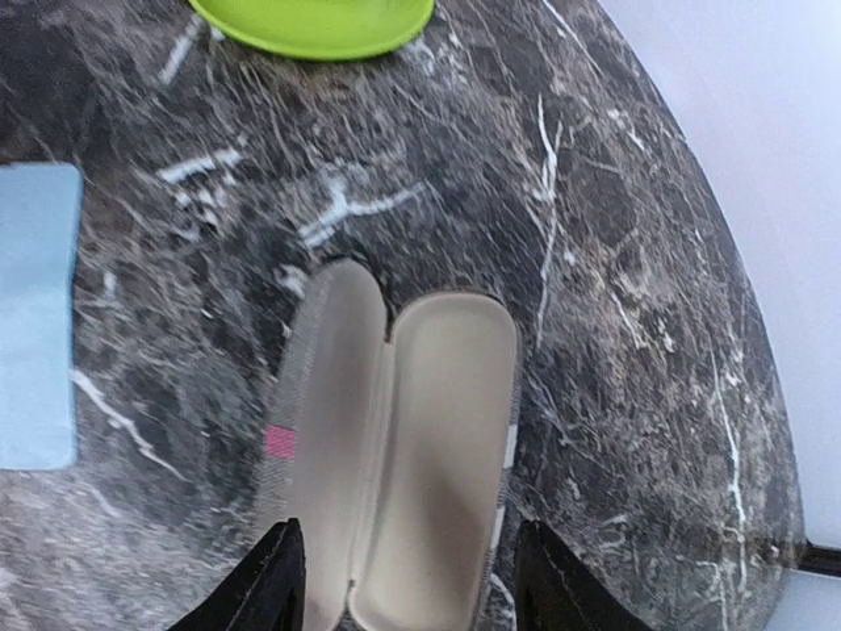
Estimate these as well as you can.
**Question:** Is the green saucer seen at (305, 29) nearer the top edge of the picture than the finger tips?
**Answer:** Yes.

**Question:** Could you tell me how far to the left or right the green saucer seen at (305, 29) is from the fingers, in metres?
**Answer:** 0.056 metres left.

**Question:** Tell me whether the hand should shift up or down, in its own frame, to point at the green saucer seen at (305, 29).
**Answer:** Up.

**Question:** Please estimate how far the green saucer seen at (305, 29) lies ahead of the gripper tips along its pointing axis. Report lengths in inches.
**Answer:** 7.4 inches.

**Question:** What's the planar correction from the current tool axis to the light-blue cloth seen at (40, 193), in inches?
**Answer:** 6.6 inches left and 2.8 inches up.

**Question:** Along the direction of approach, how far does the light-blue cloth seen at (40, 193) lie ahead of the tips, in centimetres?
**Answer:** 9.7 centimetres.

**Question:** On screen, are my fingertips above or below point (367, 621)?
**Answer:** Above.

